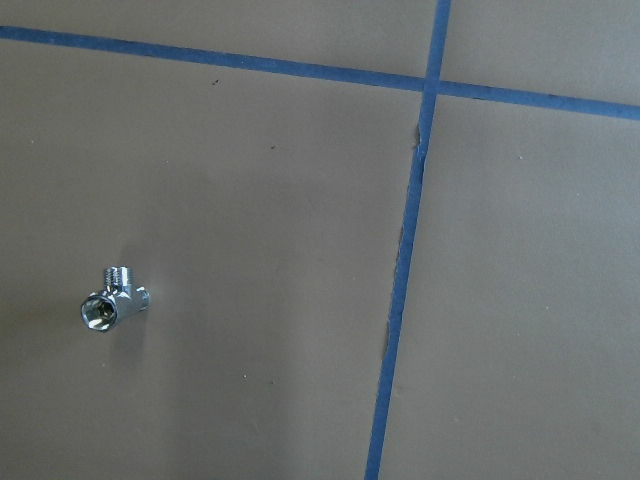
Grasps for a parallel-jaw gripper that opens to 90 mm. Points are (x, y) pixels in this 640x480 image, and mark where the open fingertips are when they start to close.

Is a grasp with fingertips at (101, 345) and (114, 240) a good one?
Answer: Yes

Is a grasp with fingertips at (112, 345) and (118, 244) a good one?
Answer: Yes

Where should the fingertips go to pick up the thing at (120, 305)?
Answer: [[101, 250], [132, 340]]

